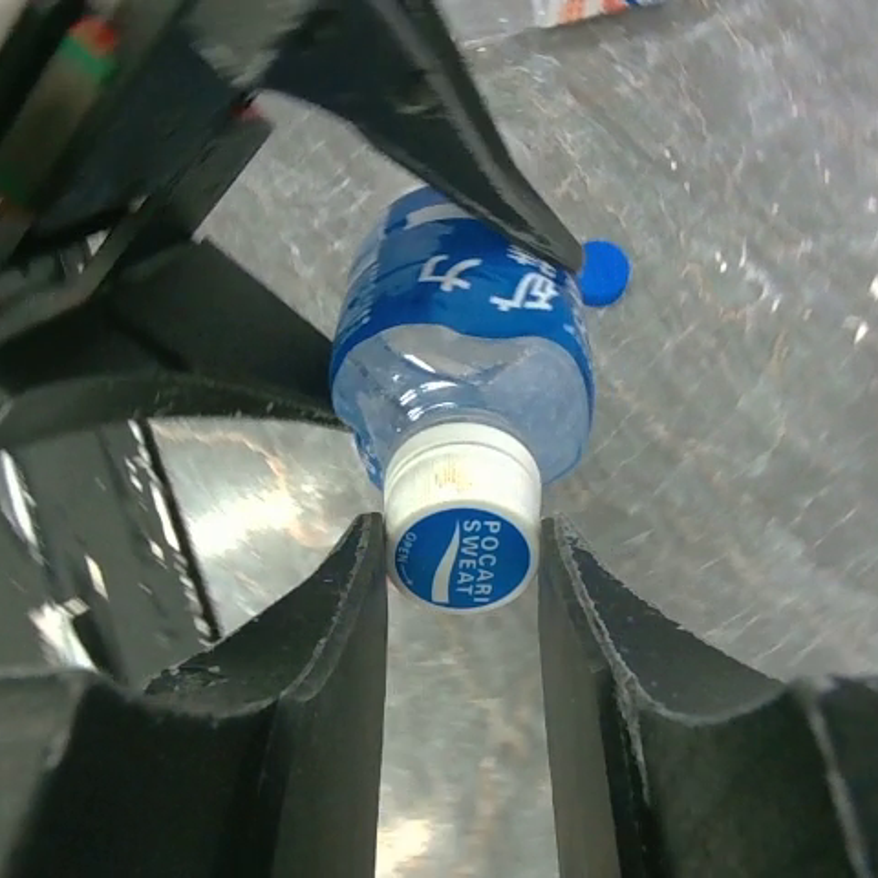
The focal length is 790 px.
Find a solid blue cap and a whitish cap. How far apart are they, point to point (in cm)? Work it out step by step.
Solid blue cap: at (602, 271), depth ≈ 37.5 cm
Whitish cap: at (463, 531), depth ≈ 14.0 cm
Gap in the image plane ≈ 11.5 cm
Depth gap = 37.5 − 14.0 = 23.5 cm
Total distance = √(gap in the image plane² + depth gap²) = √(11.5² + 23.5²) = 26.2 cm
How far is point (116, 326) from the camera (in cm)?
16.6
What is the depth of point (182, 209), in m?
0.184
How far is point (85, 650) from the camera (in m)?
0.351
